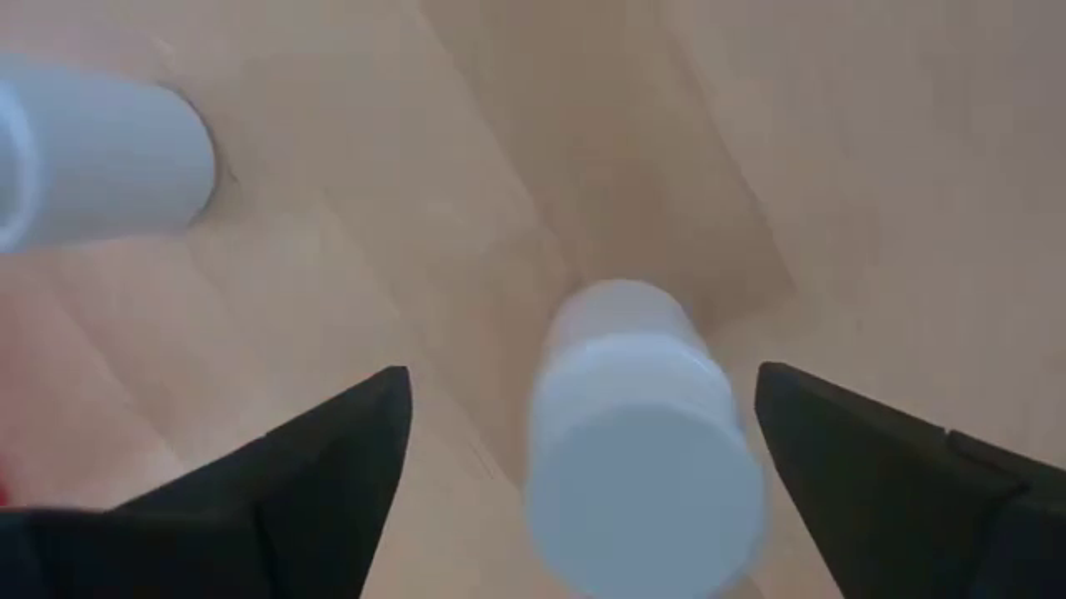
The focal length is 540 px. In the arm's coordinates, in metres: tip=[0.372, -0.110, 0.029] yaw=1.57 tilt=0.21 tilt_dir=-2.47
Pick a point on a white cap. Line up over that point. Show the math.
White cap: at (642, 458)
Where the gripper would land: (583, 391)
Offset right in the picture ≈ 0.009 m
Offset up in the picture ≈ 0.004 m
Picture right, in the arm's axes = (cos(yaw), sin(yaw)) = (cos(1.57), sin(1.57)) = (0.001, 1.000)
Picture up, in the arm's axes = (-sin(yaw), cos(yaw)) = (-1.000, 0.001)
Move = offset right * picture right + offset up * picture up = 0.009 * (0.001, 1.000) + 0.004 * (-1.000, 0.001) = (-0.004, 0.009) m
New position = tip + move = (0.372, -0.110) + (-0.004, 0.009) = (0.368, -0.101) m
Length of the move = sqrt((-0.004)^2 + 0.009^2) = 0.010 m
Already lined up (within 0.02 m)? 0.010 < 0.02, so yes
